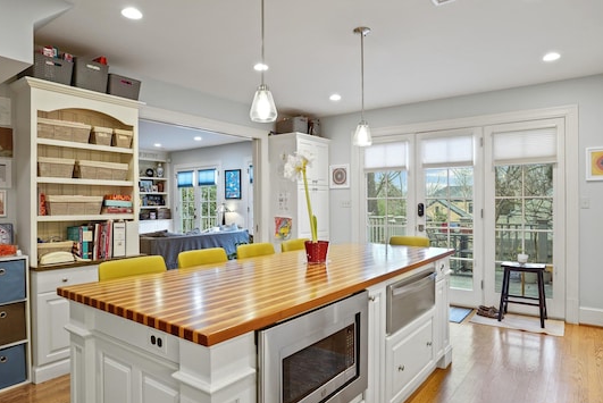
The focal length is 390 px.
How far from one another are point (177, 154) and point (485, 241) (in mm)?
7516

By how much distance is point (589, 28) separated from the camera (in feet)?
9.29

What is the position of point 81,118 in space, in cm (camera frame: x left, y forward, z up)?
(185, 334, 70)

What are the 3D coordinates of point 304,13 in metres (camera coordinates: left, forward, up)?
(-0.03, 2.62, 1.26)

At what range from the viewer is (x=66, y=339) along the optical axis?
2939 mm

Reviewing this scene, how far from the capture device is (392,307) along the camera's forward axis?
210 cm

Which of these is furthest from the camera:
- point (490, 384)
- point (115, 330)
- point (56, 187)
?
point (56, 187)

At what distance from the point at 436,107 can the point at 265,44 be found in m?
2.57

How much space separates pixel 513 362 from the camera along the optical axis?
9.84ft

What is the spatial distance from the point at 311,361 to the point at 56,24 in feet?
9.33

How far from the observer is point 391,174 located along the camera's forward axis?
5.20 metres

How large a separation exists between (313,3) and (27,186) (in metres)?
2.38

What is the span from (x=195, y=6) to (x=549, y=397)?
11.1 feet

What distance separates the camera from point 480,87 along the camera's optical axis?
430 centimetres

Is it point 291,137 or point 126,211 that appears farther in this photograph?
point 291,137

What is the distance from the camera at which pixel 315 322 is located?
1497mm

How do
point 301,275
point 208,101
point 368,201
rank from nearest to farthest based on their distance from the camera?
1. point 301,275
2. point 208,101
3. point 368,201

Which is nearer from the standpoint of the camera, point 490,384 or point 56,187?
point 490,384

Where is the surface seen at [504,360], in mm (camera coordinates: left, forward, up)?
(-1618, 3046, -1264)

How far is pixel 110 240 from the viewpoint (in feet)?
10.7

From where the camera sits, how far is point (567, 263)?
399cm

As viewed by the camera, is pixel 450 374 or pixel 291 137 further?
pixel 291 137

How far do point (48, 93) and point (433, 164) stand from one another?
401 centimetres
